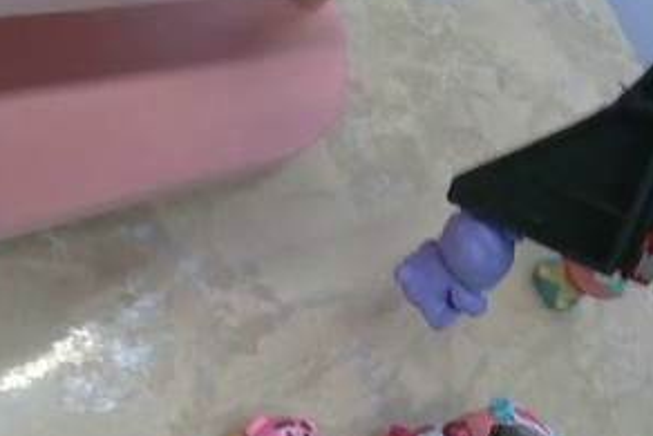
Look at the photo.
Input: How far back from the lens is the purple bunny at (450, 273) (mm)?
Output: 386
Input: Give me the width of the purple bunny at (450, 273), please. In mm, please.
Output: 34
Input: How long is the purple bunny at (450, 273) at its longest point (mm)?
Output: 53
